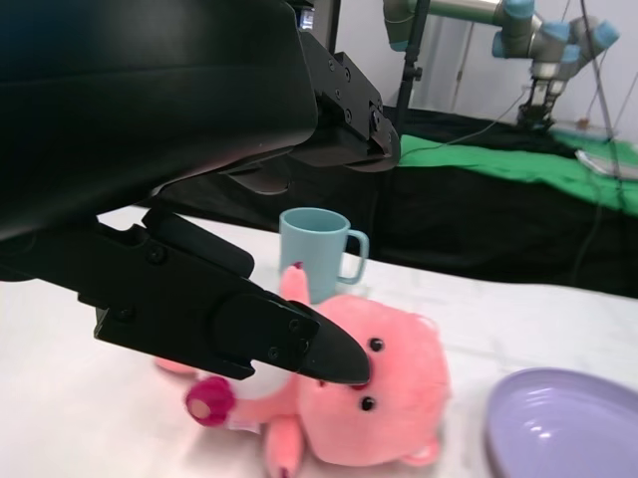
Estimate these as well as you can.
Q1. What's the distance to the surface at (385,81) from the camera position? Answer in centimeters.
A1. I'd estimate 163.1 centimeters.

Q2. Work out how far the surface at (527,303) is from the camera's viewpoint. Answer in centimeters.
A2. The camera is 54.1 centimeters from the surface at (527,303).

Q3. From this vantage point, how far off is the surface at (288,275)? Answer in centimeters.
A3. Its depth is about 32.4 centimeters.

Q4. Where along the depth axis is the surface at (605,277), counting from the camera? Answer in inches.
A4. 32.3 inches or so.

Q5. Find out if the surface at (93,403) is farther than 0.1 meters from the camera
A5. Yes

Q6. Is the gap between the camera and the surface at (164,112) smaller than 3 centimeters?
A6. No

